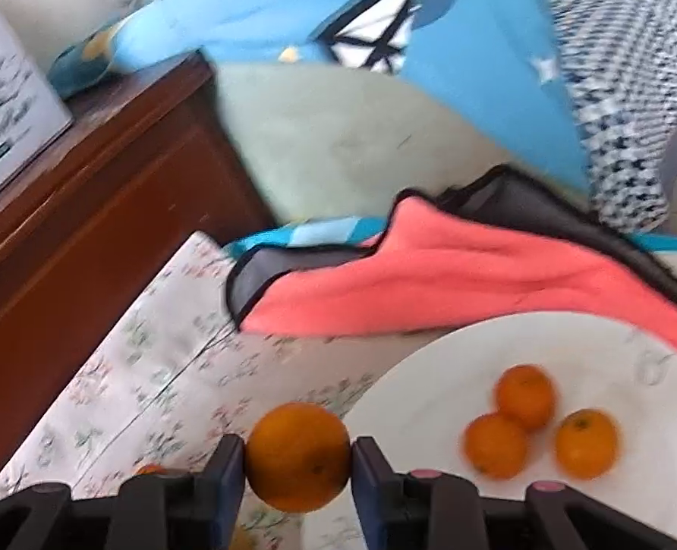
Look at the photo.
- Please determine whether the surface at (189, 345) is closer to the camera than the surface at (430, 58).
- No.
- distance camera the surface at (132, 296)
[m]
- 0.452 m.
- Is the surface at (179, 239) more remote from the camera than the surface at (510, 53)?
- Yes.
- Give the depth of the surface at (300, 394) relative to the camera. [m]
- 0.346 m.
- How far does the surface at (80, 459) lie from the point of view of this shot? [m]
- 0.376 m.
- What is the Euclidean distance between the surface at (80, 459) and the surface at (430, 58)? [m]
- 0.376 m.
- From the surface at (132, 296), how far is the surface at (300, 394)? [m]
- 0.192 m.
